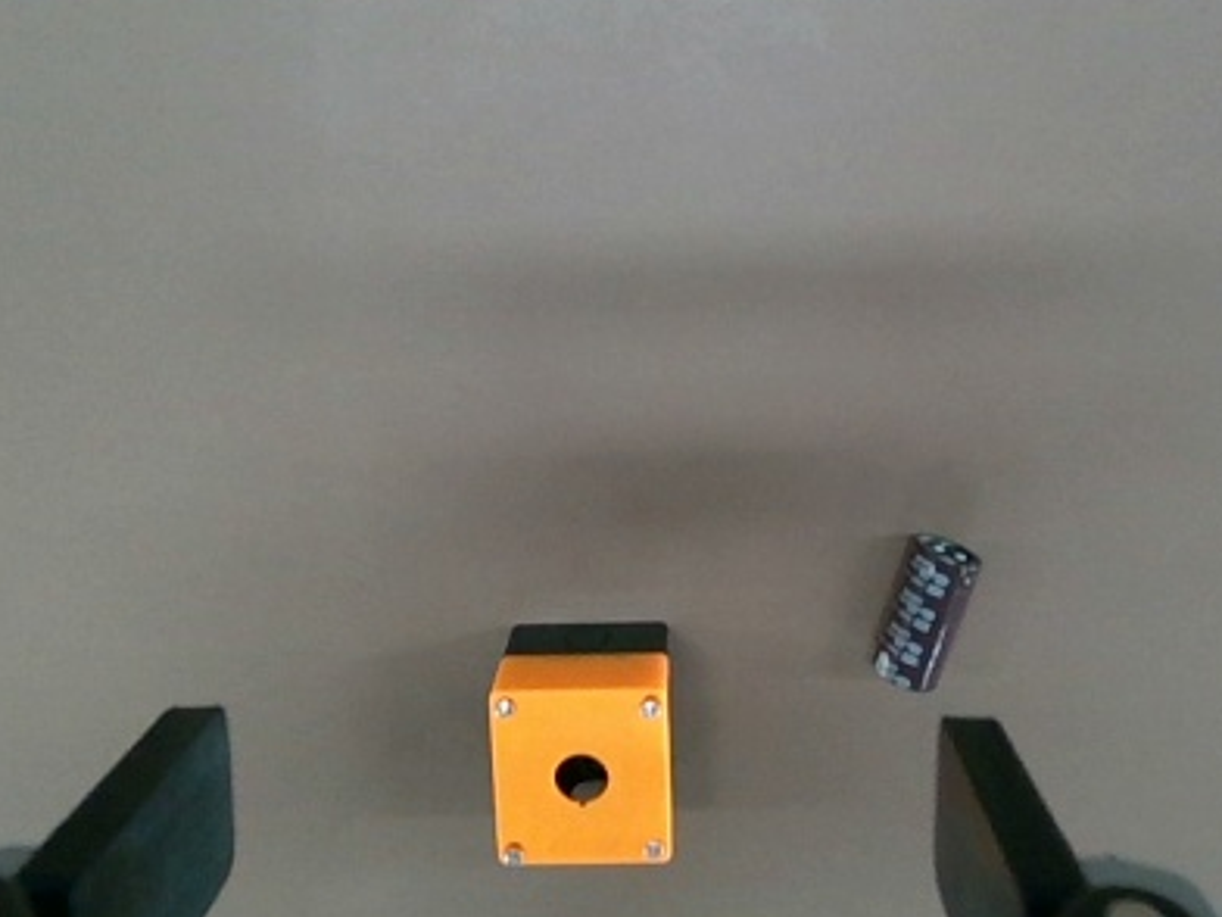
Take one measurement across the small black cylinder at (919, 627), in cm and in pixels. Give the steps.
Physical span ≈ 6.6 cm
Edges: (901, 686), (948, 540)
Span in pixels = √((948 − 901)² + (686 − 540)²) = 153 px
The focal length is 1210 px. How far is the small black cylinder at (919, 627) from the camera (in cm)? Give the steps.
Distance = focal length × physical span ÷ span in pixels = 1210 × 6.6 ÷ 153 = 52.2 cm
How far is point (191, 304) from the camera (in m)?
0.517
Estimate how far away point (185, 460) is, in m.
0.530
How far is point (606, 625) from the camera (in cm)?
54.3
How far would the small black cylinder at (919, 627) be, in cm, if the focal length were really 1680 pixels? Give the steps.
Distance = focal length × physical span ÷ span in pixels = 1680 × 6.6 ÷ 153 = 72.5 cm
